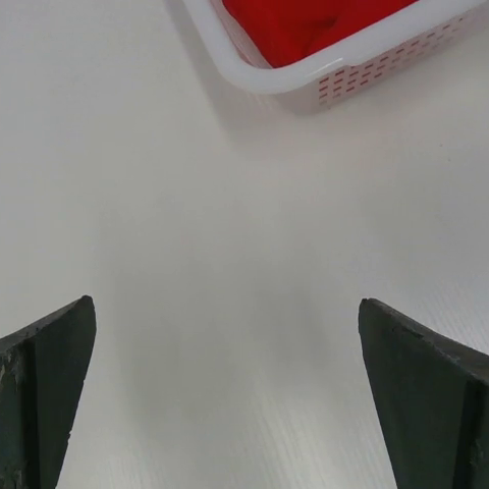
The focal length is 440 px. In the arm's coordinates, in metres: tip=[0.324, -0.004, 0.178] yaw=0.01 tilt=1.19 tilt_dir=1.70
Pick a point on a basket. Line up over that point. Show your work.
Basket: at (403, 38)
Going straight down, the gripper lands at: (299, 346)
Offset right in the image ≈ 0.078 m
Offset up in the image ≈ 0.151 m
Image right, in the arm's axes = (cos(yaw), sin(yaw)) = (cos(0.01), sin(0.01)) = (1.000, 0.010)
Image up, in the arm's axes = (-sin(yaw), cos(yaw)) = (-0.010, 1.000)
Move = offset right · image right + offset up · image up = 0.078 · (1.000, 0.010) + 0.151 · (-0.010, 1.000) = (0.076, 0.152) m
New position = tip + move = (0.324, -0.004) + (0.076, 0.152) = (0.400, 0.148) m
Length of the move = √(0.076² + 0.152²) = 0.170 m
Lined up to begin with (within 0.02 m)? 0.170 ≥ 0.02, so no
